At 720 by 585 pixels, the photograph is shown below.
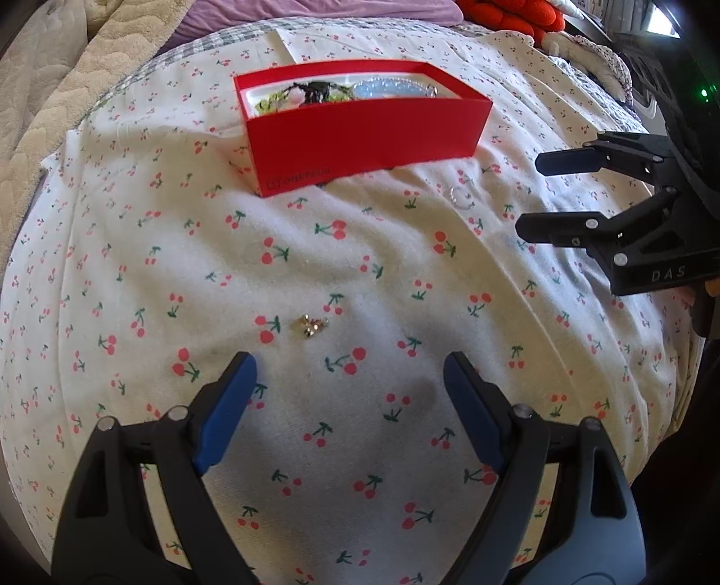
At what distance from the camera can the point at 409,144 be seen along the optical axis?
0.169 metres

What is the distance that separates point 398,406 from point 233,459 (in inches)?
3.00

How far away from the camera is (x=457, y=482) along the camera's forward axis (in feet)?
0.304

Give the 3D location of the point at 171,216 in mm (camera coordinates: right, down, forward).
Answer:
(-114, -43, 150)

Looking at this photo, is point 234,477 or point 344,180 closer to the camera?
point 234,477

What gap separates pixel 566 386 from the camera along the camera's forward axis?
4.35 inches

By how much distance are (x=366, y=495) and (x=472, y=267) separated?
0.427 ft

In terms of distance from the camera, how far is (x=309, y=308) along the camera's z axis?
0.130 metres

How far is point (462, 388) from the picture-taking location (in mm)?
91

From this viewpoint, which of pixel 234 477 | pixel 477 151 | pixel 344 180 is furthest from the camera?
pixel 477 151

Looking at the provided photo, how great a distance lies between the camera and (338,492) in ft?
0.295

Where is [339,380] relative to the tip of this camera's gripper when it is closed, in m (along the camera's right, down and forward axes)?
(-0.003, 0.007, -0.016)

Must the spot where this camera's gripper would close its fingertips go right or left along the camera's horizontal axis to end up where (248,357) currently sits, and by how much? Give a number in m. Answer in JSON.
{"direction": "left", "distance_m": 0.040}

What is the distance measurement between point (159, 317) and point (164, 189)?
10.0 centimetres

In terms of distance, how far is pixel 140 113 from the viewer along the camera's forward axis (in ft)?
0.677

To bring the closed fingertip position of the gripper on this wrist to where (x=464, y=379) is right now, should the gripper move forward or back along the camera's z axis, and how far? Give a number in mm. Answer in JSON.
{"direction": "back", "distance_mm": 40}

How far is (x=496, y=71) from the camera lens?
0.305 m

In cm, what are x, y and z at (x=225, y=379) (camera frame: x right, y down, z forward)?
(-4.4, 3.4, 8.8)

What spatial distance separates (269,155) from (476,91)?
0.552 ft

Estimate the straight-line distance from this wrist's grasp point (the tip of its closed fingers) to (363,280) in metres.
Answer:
0.039

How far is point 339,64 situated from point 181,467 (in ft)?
0.854

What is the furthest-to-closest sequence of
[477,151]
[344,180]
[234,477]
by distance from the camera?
[477,151]
[344,180]
[234,477]

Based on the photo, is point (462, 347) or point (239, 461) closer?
point (239, 461)

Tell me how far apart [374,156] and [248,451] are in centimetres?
18.1

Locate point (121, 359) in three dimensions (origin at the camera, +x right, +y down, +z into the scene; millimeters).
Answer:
(-126, 42, 111)

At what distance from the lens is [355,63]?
7.00 inches

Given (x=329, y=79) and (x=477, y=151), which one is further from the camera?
(x=477, y=151)
